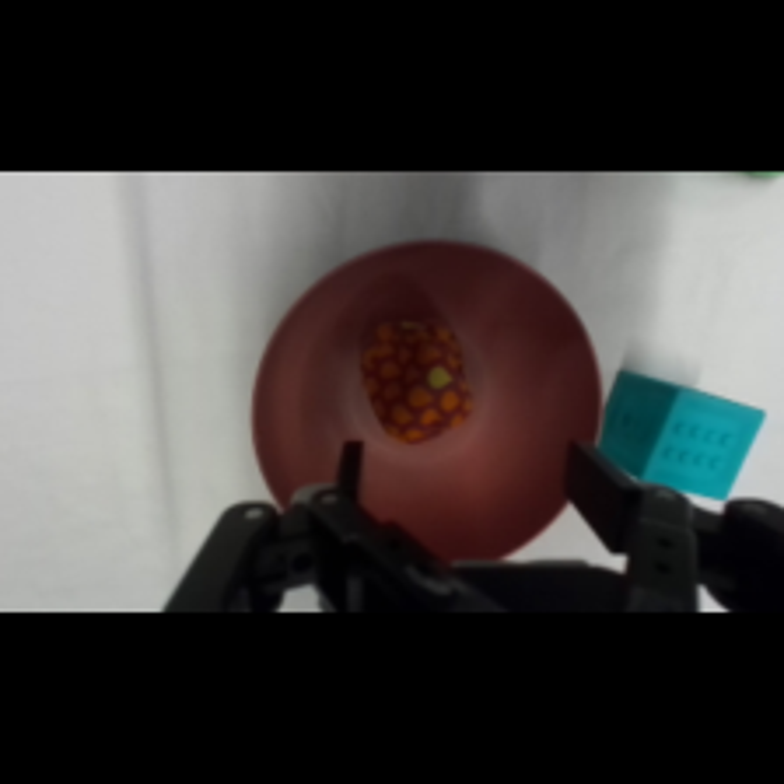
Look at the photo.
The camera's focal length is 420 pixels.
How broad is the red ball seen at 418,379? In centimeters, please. Roughly 5.8cm.
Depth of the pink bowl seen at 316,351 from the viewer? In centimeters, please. Roughly 23.8cm.
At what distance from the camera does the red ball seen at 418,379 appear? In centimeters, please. Roughly 24.1cm.
